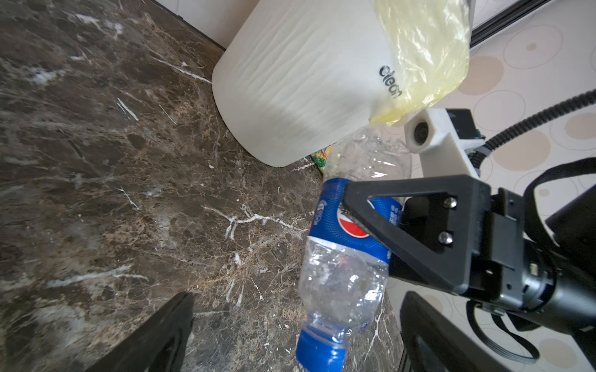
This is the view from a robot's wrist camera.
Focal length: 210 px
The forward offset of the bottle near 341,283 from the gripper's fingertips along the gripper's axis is 3 centimetres.
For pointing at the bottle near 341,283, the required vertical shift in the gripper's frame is down.
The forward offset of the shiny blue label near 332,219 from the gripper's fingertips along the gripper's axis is 5 centimetres.
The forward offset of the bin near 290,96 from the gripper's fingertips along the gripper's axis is 23 centimetres.
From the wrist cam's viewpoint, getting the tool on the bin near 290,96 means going up.
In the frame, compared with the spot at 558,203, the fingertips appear lower.
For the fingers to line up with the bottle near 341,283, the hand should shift 3 centimetres right.
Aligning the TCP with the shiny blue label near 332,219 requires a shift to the right.
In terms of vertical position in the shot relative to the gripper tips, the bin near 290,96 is further up.
